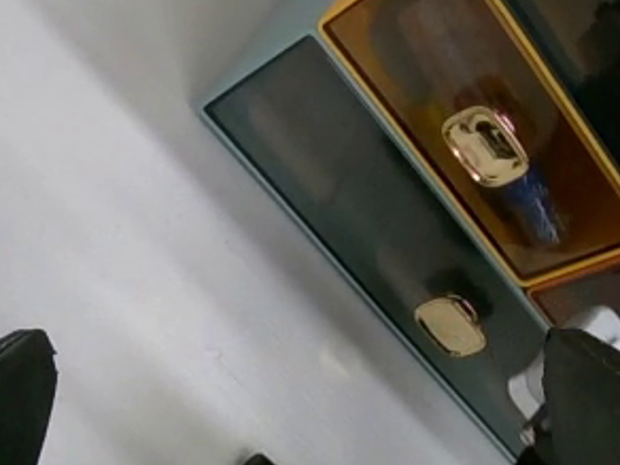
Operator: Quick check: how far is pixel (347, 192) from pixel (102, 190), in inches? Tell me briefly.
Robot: From pixel (347, 192) to pixel (102, 190) it is 4.7 in.
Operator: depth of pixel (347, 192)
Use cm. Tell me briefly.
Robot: The z-distance from the camera to pixel (347, 192) is 40.5 cm.
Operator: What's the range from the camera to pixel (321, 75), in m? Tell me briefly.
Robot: Pixel (321, 75) has a depth from the camera of 0.365 m.
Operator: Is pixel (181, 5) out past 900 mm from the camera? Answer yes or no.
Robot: No.
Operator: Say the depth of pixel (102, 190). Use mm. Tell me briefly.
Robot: Seen from the camera, pixel (102, 190) lies at a depth of 349 mm.
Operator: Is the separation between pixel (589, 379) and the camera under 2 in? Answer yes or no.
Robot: No.
